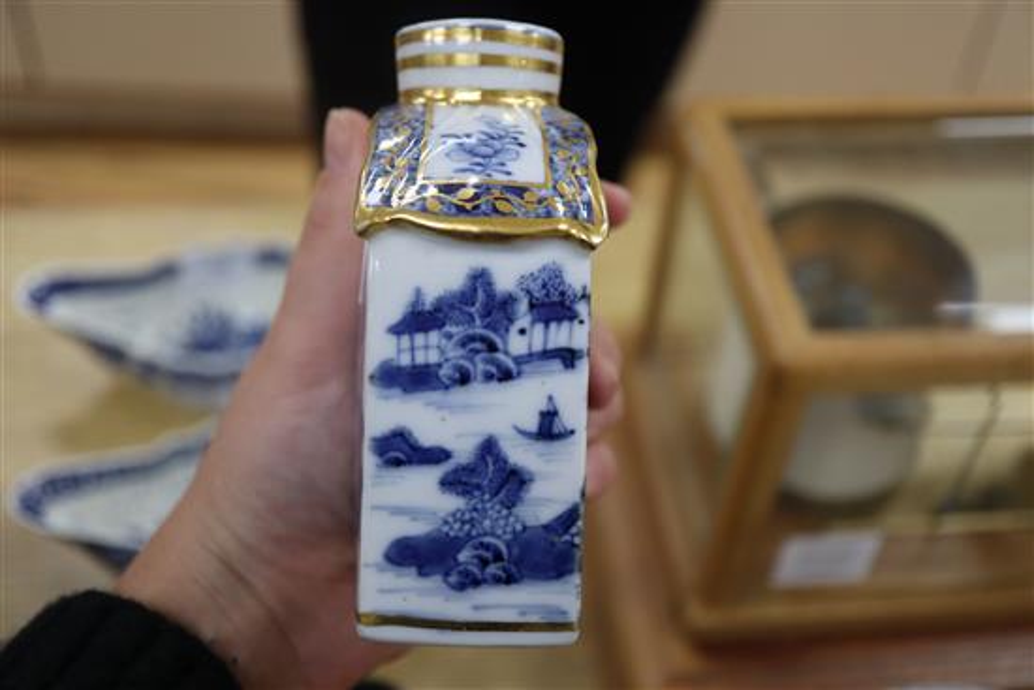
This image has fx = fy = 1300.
Input: 7cm wide hole, the blue and white porcelain vase at [474, 341] pass or not
Output: yep
Input: Determine the length of the blue and white porcelain vase at [474, 341]. (Unit: cm)
Output: 15.8cm
